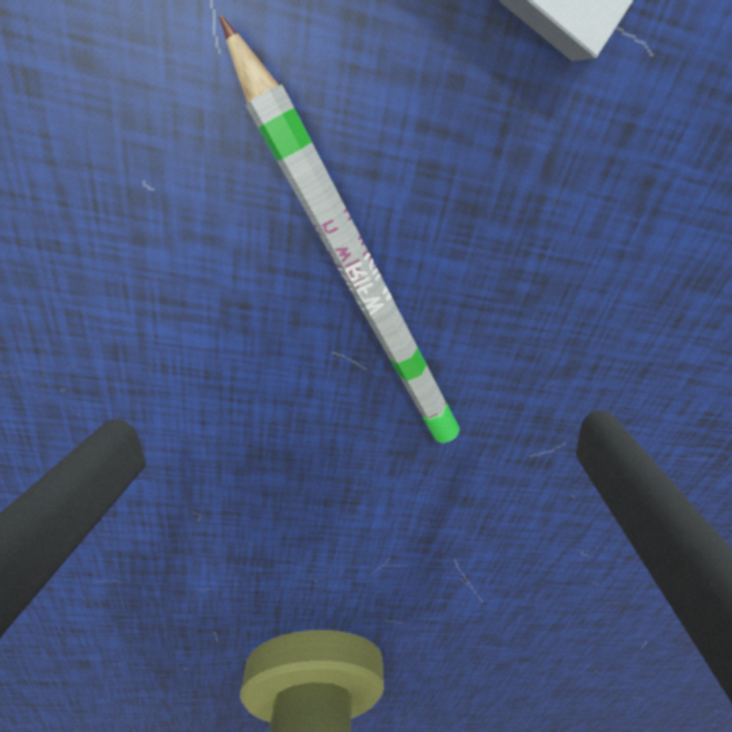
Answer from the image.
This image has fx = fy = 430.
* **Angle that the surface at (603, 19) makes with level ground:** 0 degrees
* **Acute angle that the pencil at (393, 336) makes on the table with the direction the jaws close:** 66 degrees
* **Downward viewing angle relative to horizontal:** 57 degrees
